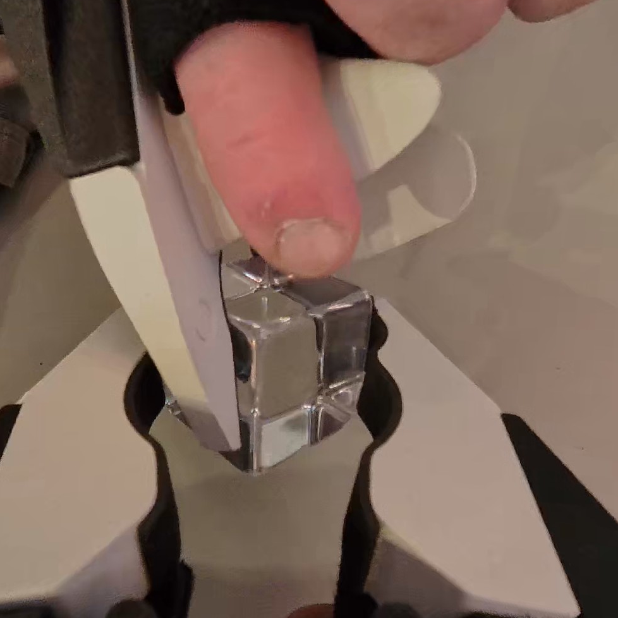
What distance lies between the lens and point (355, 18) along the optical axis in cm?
7.2

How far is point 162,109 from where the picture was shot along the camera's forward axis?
8.4 cm

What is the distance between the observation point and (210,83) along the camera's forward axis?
7.5 cm

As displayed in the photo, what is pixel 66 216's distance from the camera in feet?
0.92

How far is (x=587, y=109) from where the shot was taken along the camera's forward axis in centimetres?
26.7

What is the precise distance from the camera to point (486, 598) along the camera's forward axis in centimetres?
6.2

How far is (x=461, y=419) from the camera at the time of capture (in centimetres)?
9.1

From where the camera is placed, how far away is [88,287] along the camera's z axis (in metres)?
0.26

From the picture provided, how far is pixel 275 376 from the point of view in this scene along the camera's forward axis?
0.10m
